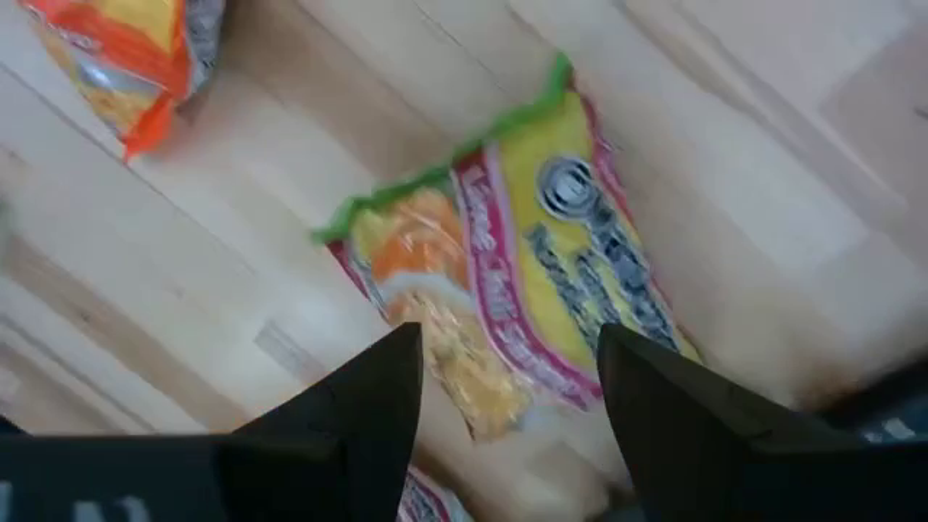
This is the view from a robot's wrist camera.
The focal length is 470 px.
With respect to the gripper tips, the lateral displacement of the orange Maruchan packet near (134, 48) is 13 centimeters left.
Projected onto the approach axis, the distance from the fingertips to the orange Maruchan packet near (134, 48) comes to 9 centimeters.
Measured in the wrist cam image, the orange Maruchan packet near (134, 48)'s vertical distance from the end effector's aim line is 7 centimeters up.
